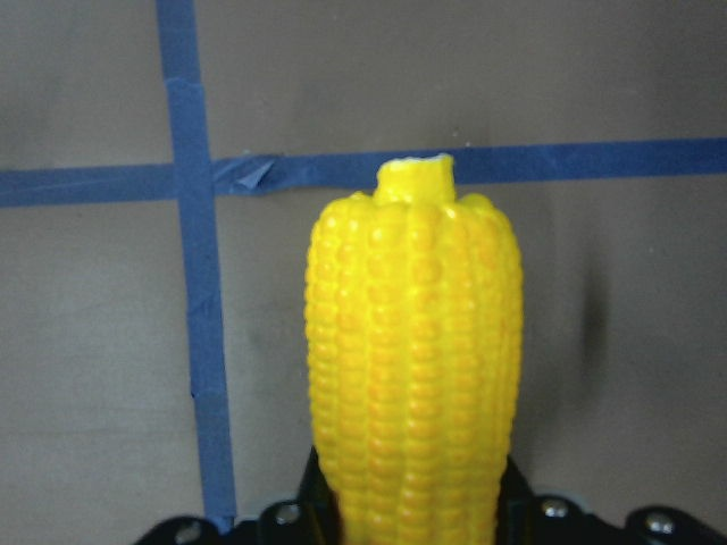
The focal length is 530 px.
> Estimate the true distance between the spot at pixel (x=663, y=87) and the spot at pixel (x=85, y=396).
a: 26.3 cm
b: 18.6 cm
b
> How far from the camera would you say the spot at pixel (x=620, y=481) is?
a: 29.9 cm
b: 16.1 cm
b
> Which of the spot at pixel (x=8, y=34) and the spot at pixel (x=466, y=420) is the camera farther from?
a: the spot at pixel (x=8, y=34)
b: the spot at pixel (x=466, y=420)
a
